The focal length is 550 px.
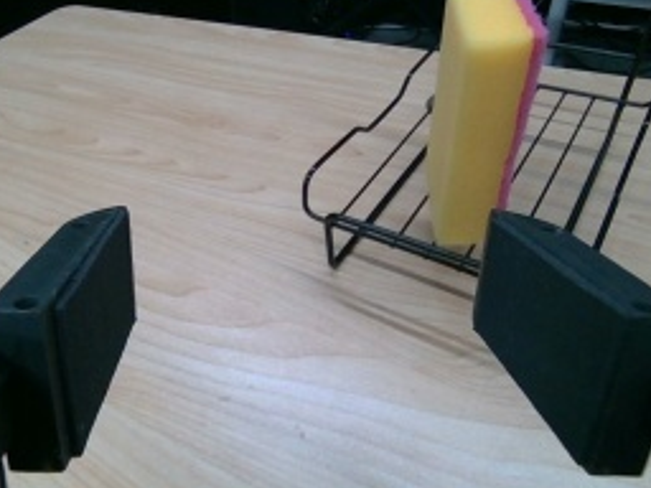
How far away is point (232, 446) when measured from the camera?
0.253 metres

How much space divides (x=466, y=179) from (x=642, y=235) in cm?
14.2

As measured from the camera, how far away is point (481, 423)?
258mm

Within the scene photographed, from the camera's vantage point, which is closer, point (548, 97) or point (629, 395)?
point (629, 395)

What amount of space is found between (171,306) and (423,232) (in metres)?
0.158

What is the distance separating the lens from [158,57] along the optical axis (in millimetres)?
555

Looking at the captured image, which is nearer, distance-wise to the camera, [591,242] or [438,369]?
[438,369]

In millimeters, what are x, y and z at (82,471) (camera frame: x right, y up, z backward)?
(-112, -105, -246)

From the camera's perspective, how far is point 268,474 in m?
0.244

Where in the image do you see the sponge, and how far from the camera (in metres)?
(484, 108), 0.233 metres

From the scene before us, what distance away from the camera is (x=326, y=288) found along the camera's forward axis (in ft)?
1.043

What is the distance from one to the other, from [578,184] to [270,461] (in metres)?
0.262

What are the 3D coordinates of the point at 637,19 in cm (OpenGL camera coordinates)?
(98.4, 72.0, -185.5)

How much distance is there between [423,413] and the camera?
0.262m

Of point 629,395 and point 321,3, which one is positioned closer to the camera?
point 629,395

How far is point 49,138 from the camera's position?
0.455 m

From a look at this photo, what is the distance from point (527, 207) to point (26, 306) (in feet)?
1.104

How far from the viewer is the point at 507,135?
24.2cm
